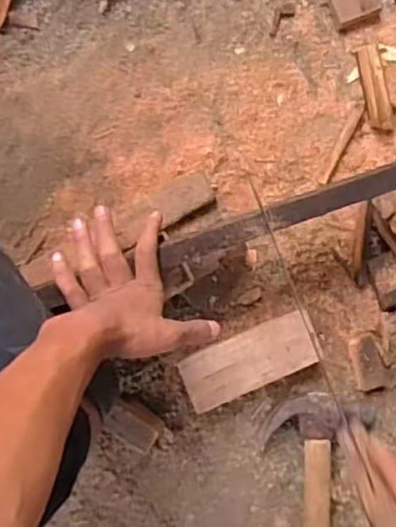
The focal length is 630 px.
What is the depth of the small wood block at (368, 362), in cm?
69.9
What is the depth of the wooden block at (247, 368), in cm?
67.8
